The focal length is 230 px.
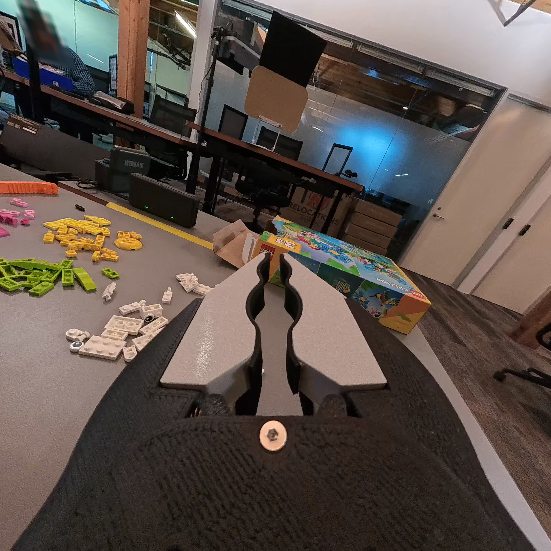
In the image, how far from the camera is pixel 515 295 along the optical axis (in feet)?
11.64

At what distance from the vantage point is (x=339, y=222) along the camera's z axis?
3836 mm

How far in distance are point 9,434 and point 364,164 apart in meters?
3.95

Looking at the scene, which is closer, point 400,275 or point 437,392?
point 437,392

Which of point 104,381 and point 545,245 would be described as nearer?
point 104,381

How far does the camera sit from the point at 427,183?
3.30 meters

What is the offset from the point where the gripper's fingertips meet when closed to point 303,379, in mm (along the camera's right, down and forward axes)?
(9, 46, -82)

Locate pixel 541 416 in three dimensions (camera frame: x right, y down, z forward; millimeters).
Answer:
(1677, 893, 1460)

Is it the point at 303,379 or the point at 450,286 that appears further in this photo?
the point at 450,286

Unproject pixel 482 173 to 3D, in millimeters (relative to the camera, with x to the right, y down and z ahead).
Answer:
(2786, -1367, 3106)

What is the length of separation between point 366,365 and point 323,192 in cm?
159.6

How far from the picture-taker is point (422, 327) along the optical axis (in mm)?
2046

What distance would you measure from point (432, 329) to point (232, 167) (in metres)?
2.98

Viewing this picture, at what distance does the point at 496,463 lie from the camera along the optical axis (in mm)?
199

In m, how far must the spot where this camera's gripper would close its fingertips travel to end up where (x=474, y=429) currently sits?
0.26

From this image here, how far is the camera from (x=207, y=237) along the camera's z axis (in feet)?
1.40

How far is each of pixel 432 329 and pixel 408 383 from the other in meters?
2.49

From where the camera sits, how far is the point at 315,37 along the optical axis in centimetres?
113.0

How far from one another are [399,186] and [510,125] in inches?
52.70

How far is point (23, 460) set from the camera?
0.11 metres

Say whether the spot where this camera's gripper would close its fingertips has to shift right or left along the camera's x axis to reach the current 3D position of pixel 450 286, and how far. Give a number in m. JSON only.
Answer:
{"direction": "right", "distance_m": 2.837}

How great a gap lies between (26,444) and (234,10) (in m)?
4.68

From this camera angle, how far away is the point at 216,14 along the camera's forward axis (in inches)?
120.61

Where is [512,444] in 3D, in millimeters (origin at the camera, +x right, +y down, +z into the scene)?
(1207, 858, 1175)

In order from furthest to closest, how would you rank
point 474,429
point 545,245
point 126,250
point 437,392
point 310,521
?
point 545,245
point 126,250
point 474,429
point 437,392
point 310,521

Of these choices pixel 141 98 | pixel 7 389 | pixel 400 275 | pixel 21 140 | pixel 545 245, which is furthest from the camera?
pixel 545 245

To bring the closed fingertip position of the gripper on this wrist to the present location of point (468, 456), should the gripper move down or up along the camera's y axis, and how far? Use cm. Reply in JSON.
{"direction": "down", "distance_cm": 5.3}
